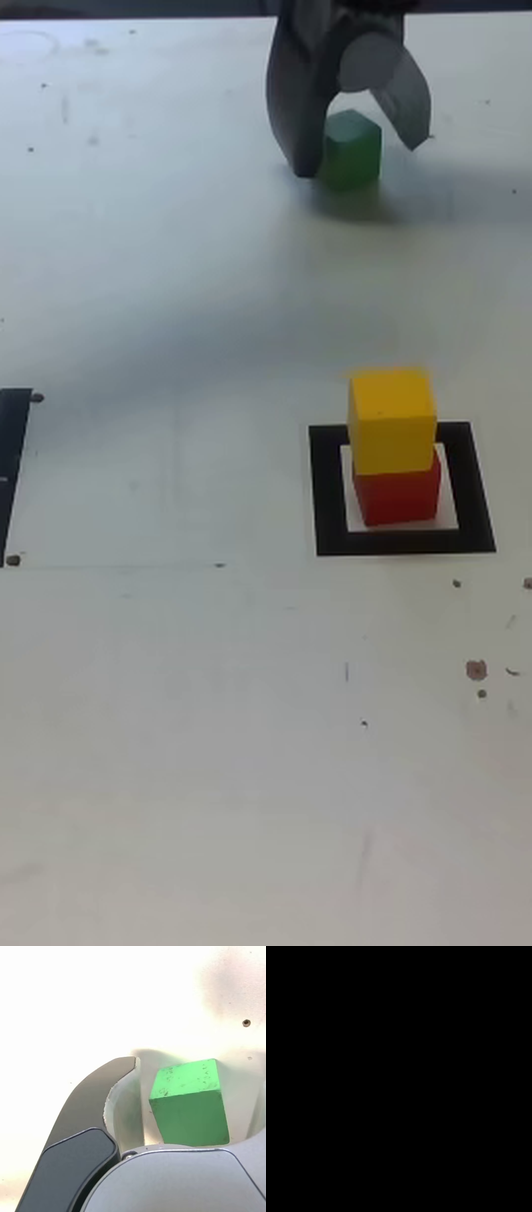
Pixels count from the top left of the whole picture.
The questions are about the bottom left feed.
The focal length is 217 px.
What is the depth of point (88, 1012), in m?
0.150
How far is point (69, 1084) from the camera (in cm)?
18.7
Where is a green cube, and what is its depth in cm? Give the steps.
Position in the image: (191, 1104)
Edges: (152, 1112), (222, 1100)
Apparent size = sqrt((222 - 152)**2 + (1112 - 1100)**2) = 71 px
True size ~ 3.8 cm
Depth = focal length * true size / apparent size = 217 * 3.8 / 71 = 11.6 cm
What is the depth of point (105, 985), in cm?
13.8
